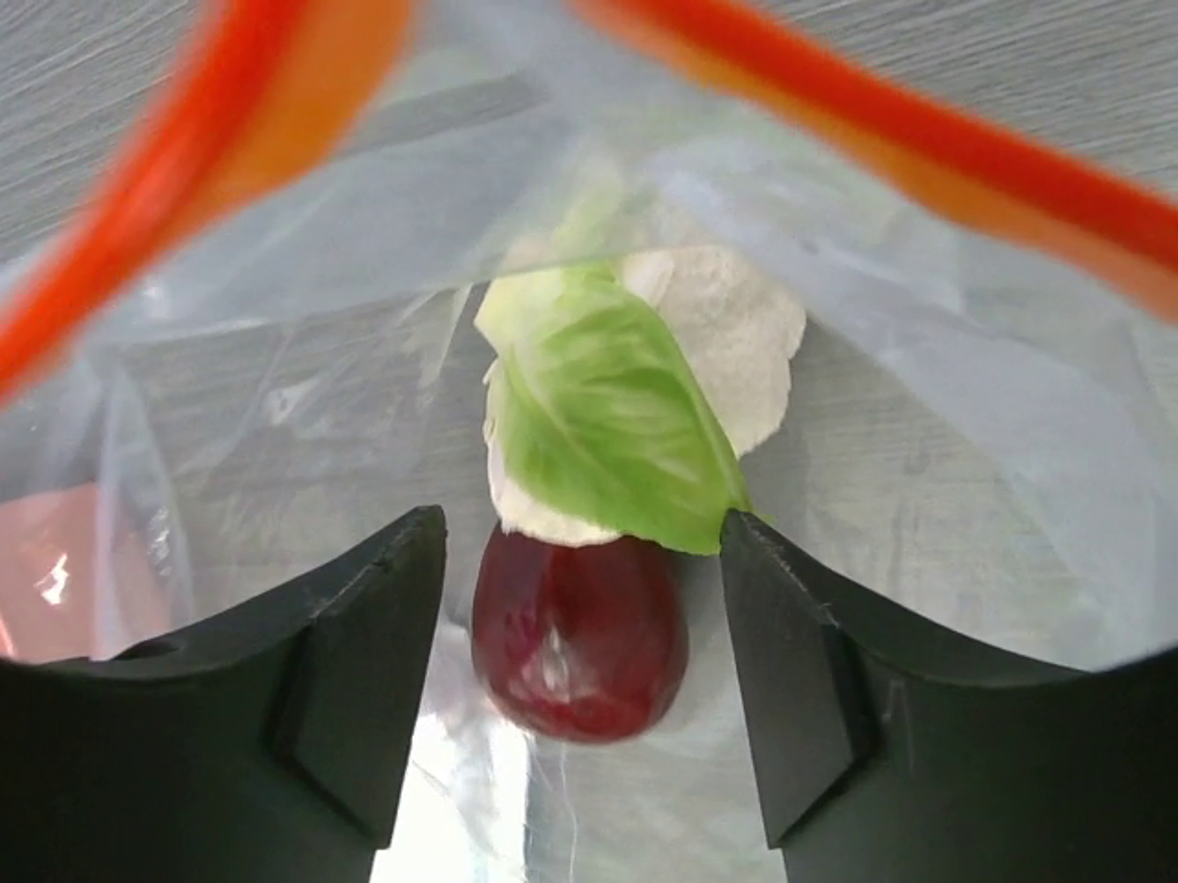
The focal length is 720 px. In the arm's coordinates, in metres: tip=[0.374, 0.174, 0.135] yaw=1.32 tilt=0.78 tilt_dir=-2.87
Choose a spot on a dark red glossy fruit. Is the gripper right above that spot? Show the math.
Dark red glossy fruit: pixel (578, 630)
Going straight down, the gripper lands at: (600, 513)
Error right in the picture ≈ -0.033 m
Error up in the picture ≈ -0.061 m
Picture right, in the arm's axes = (cos(yaw), sin(yaw)) = (cos(1.32), sin(1.32)) = (0.248, 0.969)
Picture up, in the arm's axes = (-sin(yaw), cos(yaw)) = (-0.969, 0.248)
Move = error right · picture right + error up · picture up = -0.033 · (0.248, 0.969) + (-0.061) · (-0.969, 0.248) = (0.051, -0.047) m
Target = tip + move = (0.374, 0.174) + (0.051, -0.047) = (0.425, 0.127) m
Distance to move = √(0.051² + (-0.047)²) = 0.069 m
Lined up (within 0.02 m)? 0.069 ≥ 0.02, so no
